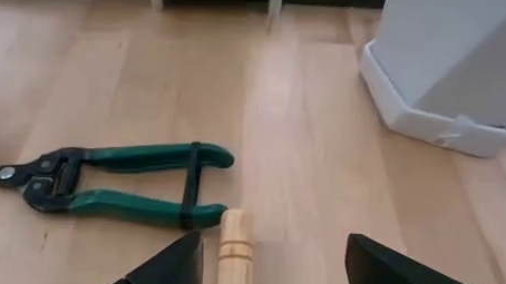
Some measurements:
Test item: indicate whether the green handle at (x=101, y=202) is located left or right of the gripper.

Left, judging by the image.

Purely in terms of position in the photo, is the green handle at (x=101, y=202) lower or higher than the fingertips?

In the photo, the green handle at (x=101, y=202) appears higher than the fingertips.

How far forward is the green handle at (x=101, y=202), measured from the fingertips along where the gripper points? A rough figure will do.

3 in from the fingertips.

